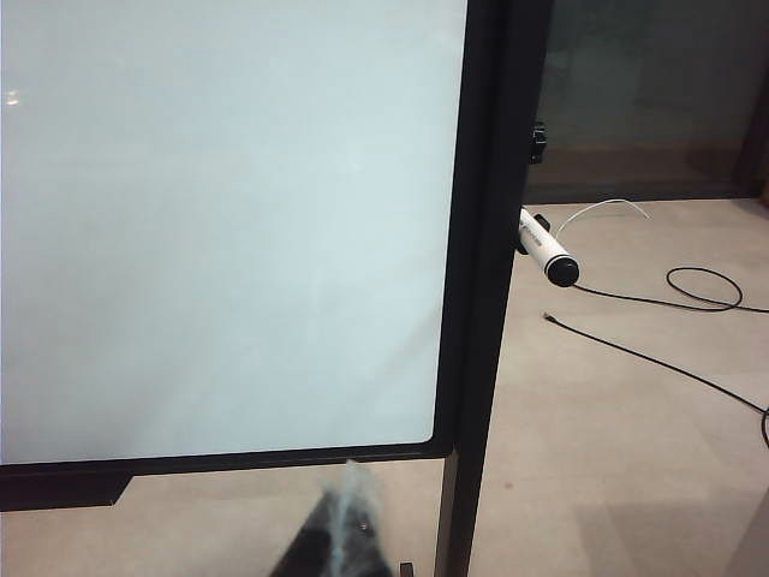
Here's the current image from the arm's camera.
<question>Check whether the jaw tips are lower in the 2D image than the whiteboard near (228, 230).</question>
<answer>yes</answer>
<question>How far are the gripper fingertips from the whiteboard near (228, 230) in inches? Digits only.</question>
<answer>9.2</answer>
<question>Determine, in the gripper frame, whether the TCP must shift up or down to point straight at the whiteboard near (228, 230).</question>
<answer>down</answer>
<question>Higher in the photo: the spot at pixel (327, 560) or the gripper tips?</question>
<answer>the gripper tips</answer>
